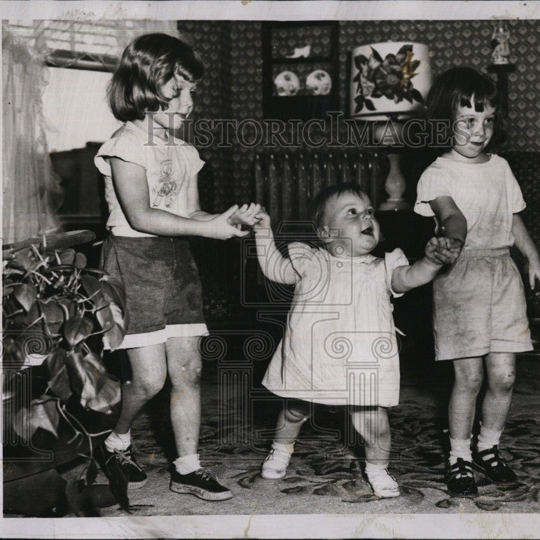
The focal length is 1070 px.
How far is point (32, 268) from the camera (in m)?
2.57
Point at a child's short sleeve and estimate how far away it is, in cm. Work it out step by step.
Location: (513, 191)
Endpoints: (506, 161), (519, 211)
Apparent span = sqrt((519 - 506)^2 + (211 - 161)^2) = 52 px
Physical span ≈ 13.3 cm
Depth = focal length * physical span / apparent span = 1070 * 13.3 / 52 = 273.7 cm
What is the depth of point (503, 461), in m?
2.77
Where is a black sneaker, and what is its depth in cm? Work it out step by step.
Location: (199, 485)
Endpoints: (171, 478), (232, 494)
Apparent span = sqrt((232 - 171)^2 + (494 - 478)^2) = 63 px
Physical span ≈ 15.7 cm
Depth = focal length * physical span / apparent span = 1070 * 15.7 / 63 = 266.7 cm
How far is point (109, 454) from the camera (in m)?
2.73
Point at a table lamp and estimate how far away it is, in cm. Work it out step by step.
Location: (390, 99)
Endpoints: (389, 41), (391, 209)
Apparent span = sqrt((391 - 389)^2 + (209 - 41)^2) = 168 px
Physical span ≈ 53.2 cm
Depth = focal length * physical span / apparent span = 1070 * 53.2 / 168 = 338.8 cm
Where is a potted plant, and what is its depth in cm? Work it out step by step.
Location: (61, 357)
Endpoints: (50, 237), (75, 513)
Apparent span = sqrt((75 - 50)^2 + (513 - 237)^2) = 277 px
Physical span ≈ 66.6 cm
Depth = focal length * physical span / apparent span = 1070 * 66.6 / 277 = 257.3 cm
